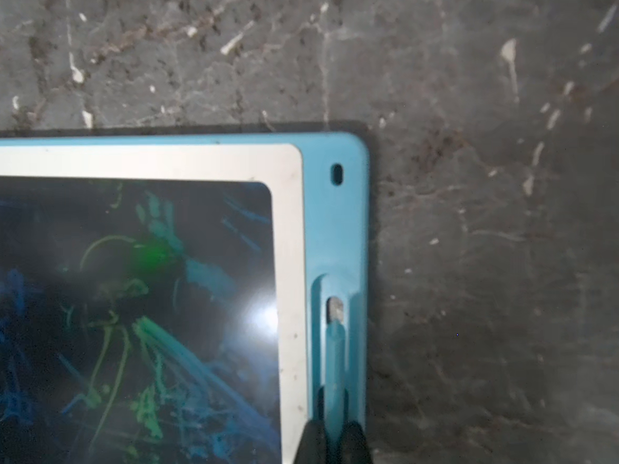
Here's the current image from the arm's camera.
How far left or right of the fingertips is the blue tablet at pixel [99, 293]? Left 80 millimeters.
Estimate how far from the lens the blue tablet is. Around 115 millimeters.
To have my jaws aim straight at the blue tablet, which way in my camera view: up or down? Up.
